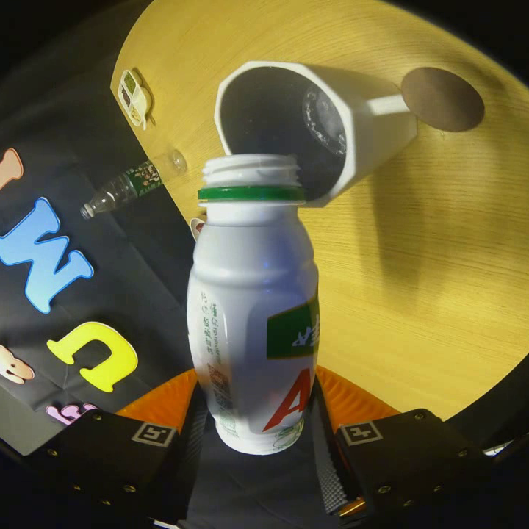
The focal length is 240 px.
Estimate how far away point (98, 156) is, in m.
0.58
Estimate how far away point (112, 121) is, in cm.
56.2
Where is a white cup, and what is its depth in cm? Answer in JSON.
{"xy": [247, 111], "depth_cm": 10.7}
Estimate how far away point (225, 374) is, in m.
0.08
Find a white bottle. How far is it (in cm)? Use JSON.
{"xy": [253, 318], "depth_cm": 7.6}
